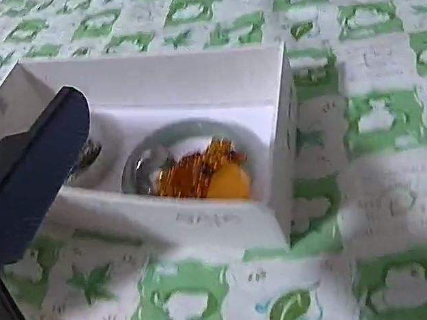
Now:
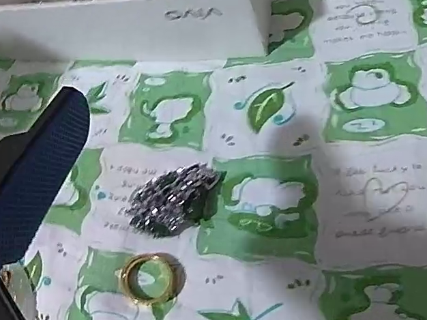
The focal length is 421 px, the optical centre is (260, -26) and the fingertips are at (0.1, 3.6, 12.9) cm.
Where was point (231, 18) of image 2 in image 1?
[251, 223]
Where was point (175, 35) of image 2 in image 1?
[188, 231]
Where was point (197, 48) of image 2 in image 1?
[211, 238]
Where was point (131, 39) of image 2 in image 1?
[138, 227]
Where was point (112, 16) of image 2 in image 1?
[117, 210]
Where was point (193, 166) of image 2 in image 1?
out of view
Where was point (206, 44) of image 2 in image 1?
[222, 239]
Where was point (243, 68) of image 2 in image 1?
[264, 263]
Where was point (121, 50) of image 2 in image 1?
[126, 230]
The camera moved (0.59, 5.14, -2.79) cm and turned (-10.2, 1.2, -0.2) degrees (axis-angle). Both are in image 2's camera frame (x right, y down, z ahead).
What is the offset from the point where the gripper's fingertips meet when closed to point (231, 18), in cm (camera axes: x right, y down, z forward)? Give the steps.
Same point in image 1: (251, 223)
Lens distortion: too large to triangulate
Depth ≈ 18.7 cm
Right of the camera = (x - centre x) × depth / focal length = (231 - 260) × 18.7 / 421 = -1.3 cm
Down from the camera = (y - centre y) × depth / focal length = (18 - (-26)) × 18.7 / 421 = 2.0 cm
Offset = (right, down, depth) - fingertips = (-1.3, 2.0, 18.7) - (0.1, 3.6, 12.9) = (-1.4, -1.6, 5.8) cm
If I closed now, would that point be between the fingertips? no
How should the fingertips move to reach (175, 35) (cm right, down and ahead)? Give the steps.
Same point in image 1: (188, 231)
Lens distortion: too large to triangulate
Depth ≈ 19.8 cm
Right of the camera ≈ -4.1 cm
Down from the camera ≈ 3.0 cm
Offset = (right, down, depth) - fingertips = (-4.1, 3.0, 19.8) - (0.1, 3.6, 12.9) = (-4.2, -0.6, 6.9) cm
If I closed now, would that point be between the fingertips? no
